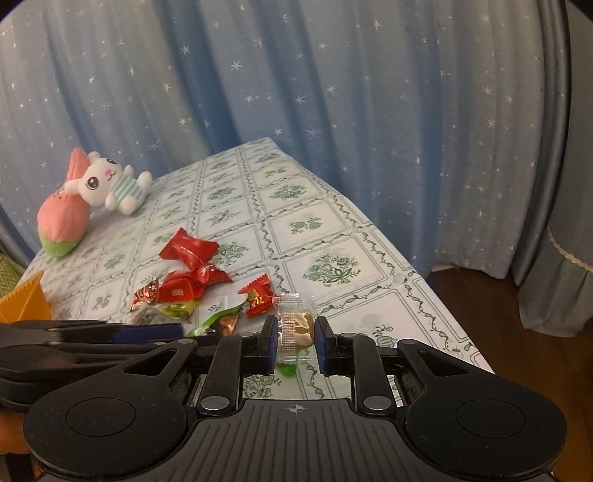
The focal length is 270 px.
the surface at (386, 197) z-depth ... 84.6cm.
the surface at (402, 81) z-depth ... 57.3cm.
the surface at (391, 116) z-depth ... 65.9cm.
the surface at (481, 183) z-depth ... 83.7cm.
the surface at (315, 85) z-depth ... 65.9cm.
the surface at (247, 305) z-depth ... 24.7cm.
